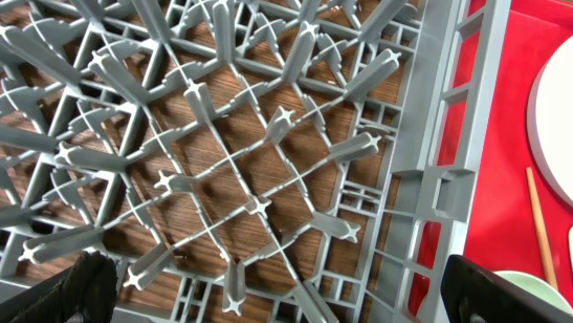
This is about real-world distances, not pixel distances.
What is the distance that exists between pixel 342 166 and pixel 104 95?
0.190 m

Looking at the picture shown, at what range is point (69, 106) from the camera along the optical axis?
9.77 inches

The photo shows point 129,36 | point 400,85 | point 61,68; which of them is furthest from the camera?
point 400,85

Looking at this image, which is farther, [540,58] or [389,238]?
[540,58]

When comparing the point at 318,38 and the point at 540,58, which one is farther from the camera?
the point at 540,58

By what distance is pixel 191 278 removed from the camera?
0.851ft

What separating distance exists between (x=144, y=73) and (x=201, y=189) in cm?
10.3

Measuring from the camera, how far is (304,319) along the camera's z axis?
26.8 cm

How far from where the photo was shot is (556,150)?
0.302m

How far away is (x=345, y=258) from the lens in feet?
0.905

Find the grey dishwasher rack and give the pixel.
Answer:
(176, 182)

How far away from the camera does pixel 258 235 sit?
27.0 cm

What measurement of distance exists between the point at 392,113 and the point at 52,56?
251mm

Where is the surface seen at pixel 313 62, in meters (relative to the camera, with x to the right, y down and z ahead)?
(0.022, -0.080, 0.275)

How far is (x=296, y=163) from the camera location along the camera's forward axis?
0.914 feet

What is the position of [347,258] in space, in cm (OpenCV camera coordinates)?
(4.9, 7.8, 27.6)

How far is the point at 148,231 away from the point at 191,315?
7.1 centimetres

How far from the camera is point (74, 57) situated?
25.8 cm
